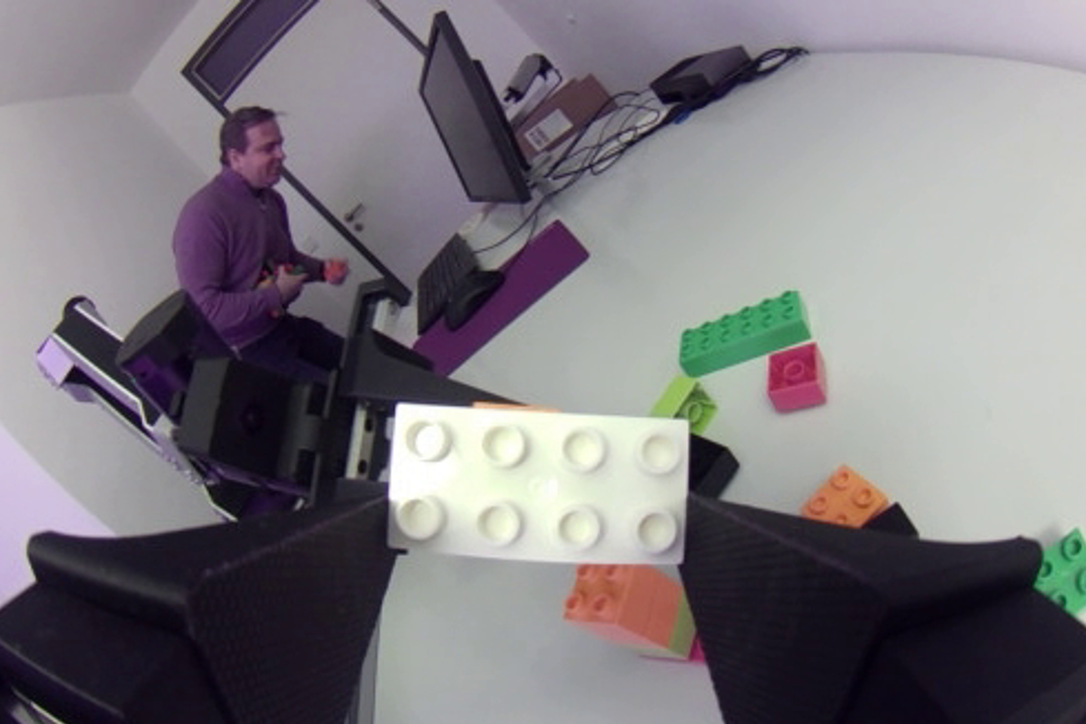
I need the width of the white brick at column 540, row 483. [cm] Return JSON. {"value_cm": 3.5}
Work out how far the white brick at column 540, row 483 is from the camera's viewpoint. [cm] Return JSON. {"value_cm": 11.3}
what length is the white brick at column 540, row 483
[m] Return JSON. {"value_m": 0.070}
